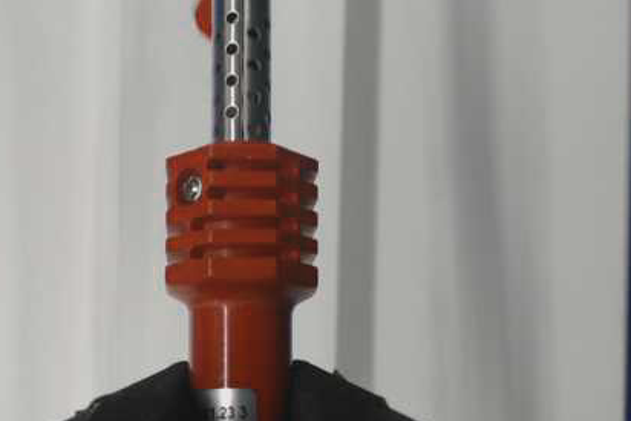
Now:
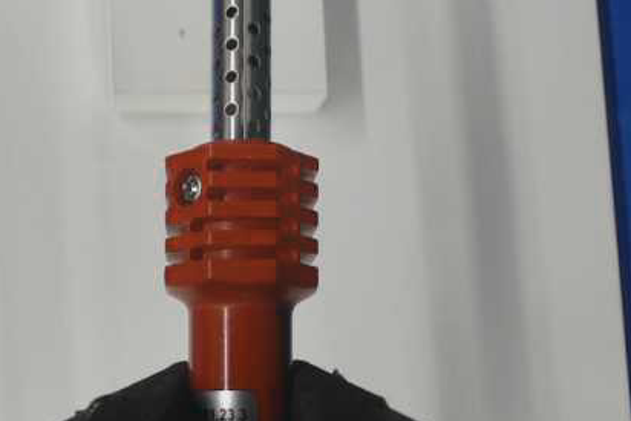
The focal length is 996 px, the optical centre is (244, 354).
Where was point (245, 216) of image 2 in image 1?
moved
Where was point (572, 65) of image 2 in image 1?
[596, 396]
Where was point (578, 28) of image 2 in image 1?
[606, 357]
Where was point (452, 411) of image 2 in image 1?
out of view
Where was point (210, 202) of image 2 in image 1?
moved
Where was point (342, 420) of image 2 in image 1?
on the gripper
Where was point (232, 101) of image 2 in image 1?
moved
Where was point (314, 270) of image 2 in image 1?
on the gripper
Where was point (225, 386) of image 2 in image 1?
moved
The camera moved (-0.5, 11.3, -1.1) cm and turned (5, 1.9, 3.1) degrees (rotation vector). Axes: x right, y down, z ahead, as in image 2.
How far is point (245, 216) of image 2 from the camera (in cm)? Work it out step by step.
Same point in image 1: it moved, so can't triangulate
Depth ≈ 14.9 cm
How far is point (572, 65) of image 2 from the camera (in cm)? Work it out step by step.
Same point in image 1: (596, 396)
Lens distortion: small
Corrected for the turn = (596, 396) rotated by (-5, -1.9, -3.1) degrees = (566, 464)
Parallax in y = 464 − 65 = 399 px
Pixels from centre = 464 − 354 = 110 px
Depth = (focal length × move down − pixels from centre × move ahead) ÷ parallax = (996 × 11.3 − 110 × (-1.1)) ÷ 399 = (11254.8 − (-121)) ÷ 399 = 11375.8 ÷ 399 = 28.5 cm
